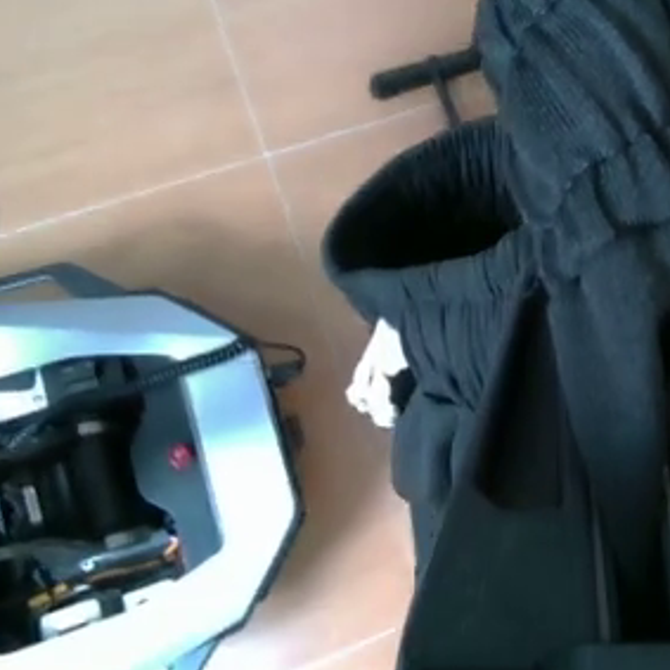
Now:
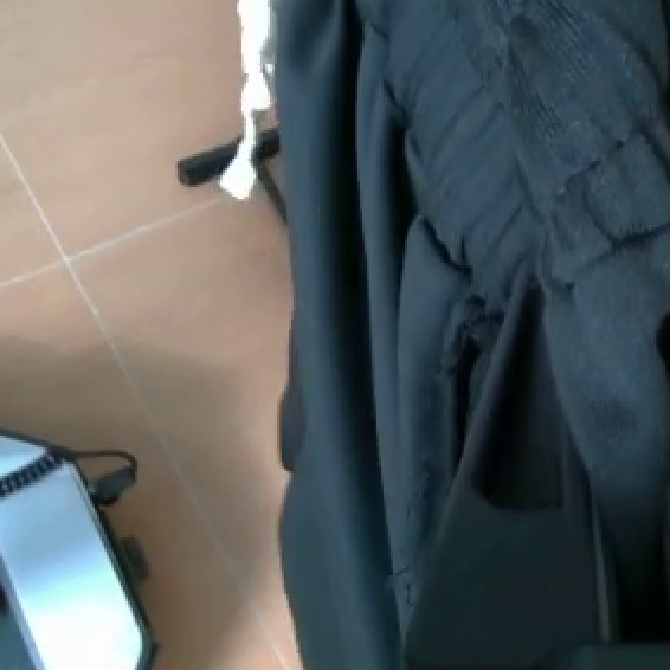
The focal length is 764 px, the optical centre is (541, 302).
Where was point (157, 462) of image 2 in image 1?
[320, 358]
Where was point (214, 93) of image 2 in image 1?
[408, 10]
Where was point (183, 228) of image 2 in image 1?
[368, 138]
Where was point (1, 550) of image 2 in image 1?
[196, 412]
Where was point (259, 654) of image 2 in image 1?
[383, 528]
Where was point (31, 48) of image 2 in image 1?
out of view
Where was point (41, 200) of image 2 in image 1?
[252, 96]
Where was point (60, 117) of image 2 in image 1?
[275, 18]
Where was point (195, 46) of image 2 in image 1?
out of view
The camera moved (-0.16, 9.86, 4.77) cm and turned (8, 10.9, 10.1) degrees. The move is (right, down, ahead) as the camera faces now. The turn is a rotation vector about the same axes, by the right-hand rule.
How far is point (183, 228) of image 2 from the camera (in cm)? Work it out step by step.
Match in image 1: (368, 138)
Lens distortion: small
With the camera's turn undone = (368, 138) rotated by (-8, -10.9, -10.1) degrees = (193, 287)
Parallax in y = 287 - 228 = 59 px
Pixels from centre = 287 - 302 = -15 px
Depth = (focal length * move down - pixels from centre * move ahead) / parallax = (764 * 9.86 - (-15) * 4.77) / 59 = (7533.04 - (-71.55)) / 59 = 7604.59 / 59 = 128.9 cm
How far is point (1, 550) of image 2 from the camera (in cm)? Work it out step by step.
Match in image 1: (196, 412)
Lens distortion: too large to triangulate
Depth ~ 82.1 cm
